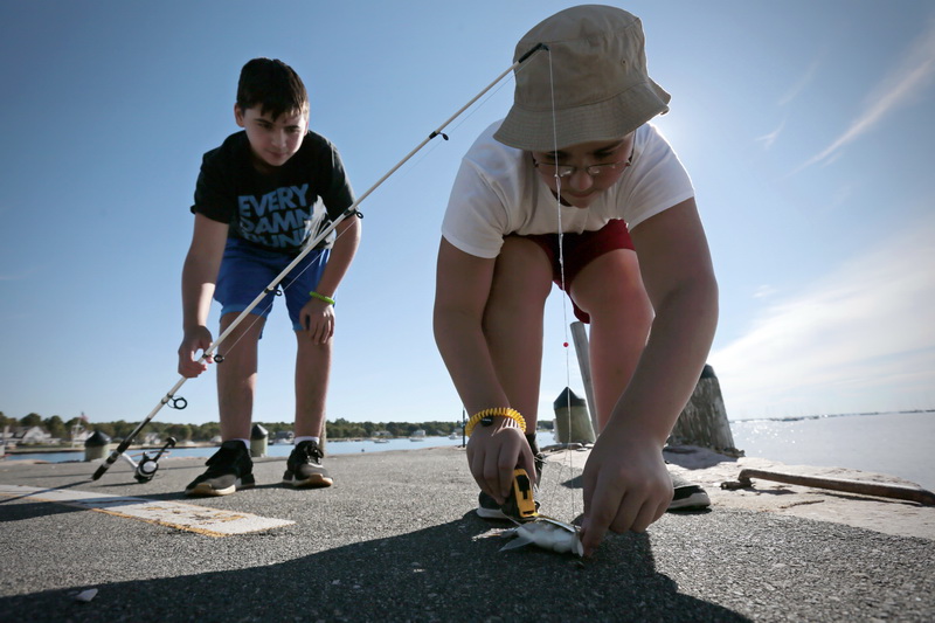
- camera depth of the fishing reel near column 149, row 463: 1.48 m
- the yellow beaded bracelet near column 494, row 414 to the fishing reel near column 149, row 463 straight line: 1.17 m
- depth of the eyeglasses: 0.77 m
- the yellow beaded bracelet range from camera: 0.73 m
